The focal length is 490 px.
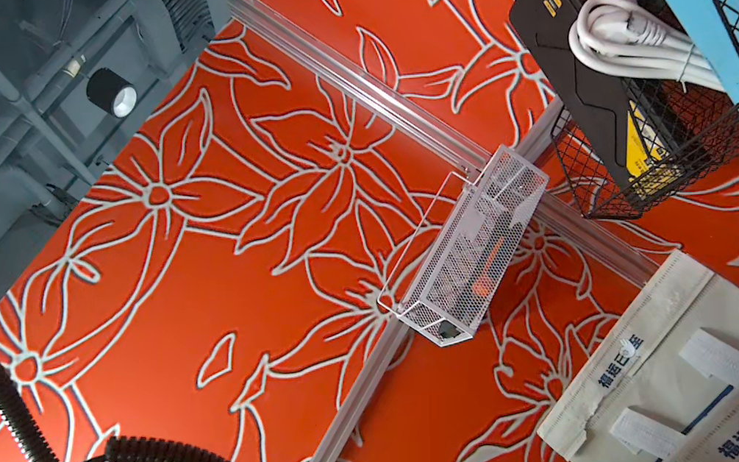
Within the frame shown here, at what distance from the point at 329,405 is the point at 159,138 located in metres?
0.479

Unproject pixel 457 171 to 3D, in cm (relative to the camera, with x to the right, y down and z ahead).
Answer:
(15.3, -9.2, 87.0)

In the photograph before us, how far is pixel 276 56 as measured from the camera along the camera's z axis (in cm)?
89.9

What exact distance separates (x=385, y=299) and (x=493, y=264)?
203mm

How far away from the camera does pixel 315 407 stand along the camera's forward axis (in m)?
0.721

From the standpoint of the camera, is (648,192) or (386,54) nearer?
(648,192)

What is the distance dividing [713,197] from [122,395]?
2.780 ft

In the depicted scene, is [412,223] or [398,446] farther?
[412,223]

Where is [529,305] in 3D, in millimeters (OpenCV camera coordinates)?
(269, 118, 811)

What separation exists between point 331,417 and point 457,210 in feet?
1.197

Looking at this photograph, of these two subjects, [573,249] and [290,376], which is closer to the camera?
[290,376]

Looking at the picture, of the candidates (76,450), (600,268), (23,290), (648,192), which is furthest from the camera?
(600,268)

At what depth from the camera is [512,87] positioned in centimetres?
70.5

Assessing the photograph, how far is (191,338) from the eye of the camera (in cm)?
73.1

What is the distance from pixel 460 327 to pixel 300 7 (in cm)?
55.0

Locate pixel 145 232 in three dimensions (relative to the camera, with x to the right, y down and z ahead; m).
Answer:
(-0.341, 0.005, 0.770)

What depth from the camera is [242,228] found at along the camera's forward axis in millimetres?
795

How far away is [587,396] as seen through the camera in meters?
0.420

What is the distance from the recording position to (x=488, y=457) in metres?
0.723

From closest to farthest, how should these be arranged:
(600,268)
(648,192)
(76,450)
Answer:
1. (648,192)
2. (76,450)
3. (600,268)

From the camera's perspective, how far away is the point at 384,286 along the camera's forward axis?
2.605 feet

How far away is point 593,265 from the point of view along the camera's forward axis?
84.8 cm

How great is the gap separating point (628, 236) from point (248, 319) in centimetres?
62.6
